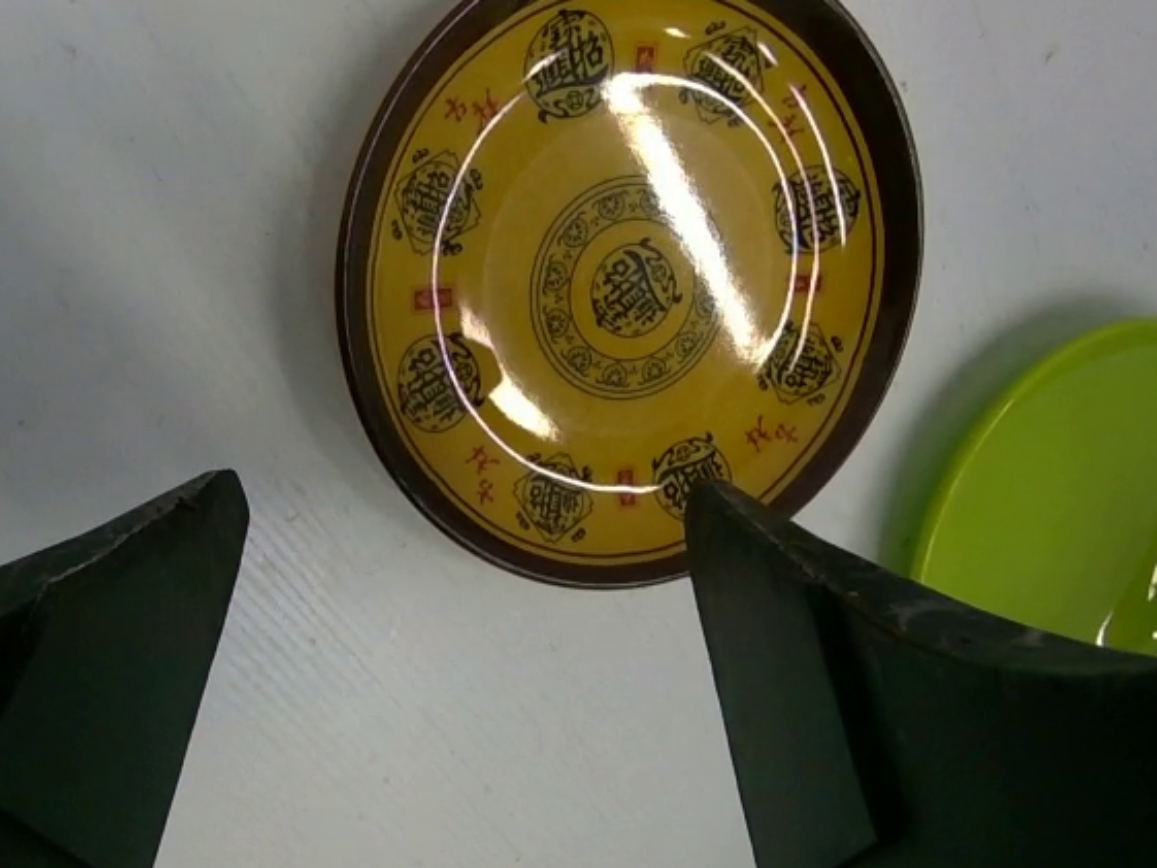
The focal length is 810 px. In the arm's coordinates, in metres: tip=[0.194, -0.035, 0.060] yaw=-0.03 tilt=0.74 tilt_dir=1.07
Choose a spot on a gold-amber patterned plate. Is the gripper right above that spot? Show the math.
Gold-amber patterned plate: pixel (632, 236)
Where the gripper would land: (411, 448)
Error right in the image: about 0.059 m
Error up in the image: about 0.045 m
Image right, in the arm's axes = (cos(yaw), sin(yaw)) = (cos(-0.03), sin(-0.03)) = (1.000, -0.030)
Image up, in the arm's axes = (-sin(yaw), cos(yaw)) = (0.030, 1.000)
Move = error right * image right + error up * image up = 0.059 * (1.000, -0.030) + 0.045 * (0.030, 1.000) = (0.060, 0.043) m
Target = tip + move = (0.194, -0.035) + (0.060, 0.043) = (0.254, 0.008) m
Length of the move = sqrt(0.060^2 + 0.043^2) = 0.074 m
Lined up (within 0.02 m)? 0.074 >= 0.02, so no
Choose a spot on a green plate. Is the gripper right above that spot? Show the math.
Green plate: pixel (1044, 530)
Where the gripper would land: (411, 448)
Error right in the image: about 0.219 m
Error up in the image: about -0.053 m
Image right, in the arm's axes = (cos(yaw), sin(yaw)) = (cos(-0.03), sin(-0.03)) = (1.000, -0.030)
Image up, in the arm's axes = (-sin(yaw), cos(yaw)) = (0.030, 1.000)
Move = error right * image right + error up * image up = 0.219 * (1.000, -0.030) + (-0.053) * (0.030, 1.000) = (0.217, -0.060) m
Target = tip + move = (0.194, -0.035) + (0.217, -0.060) = (0.411, -0.095) m
Length of the move = sqrt(0.217^2 + (-0.060)^2) = 0.225 m
Lined up (within 0.02 m)? 0.225 >= 0.02, so no
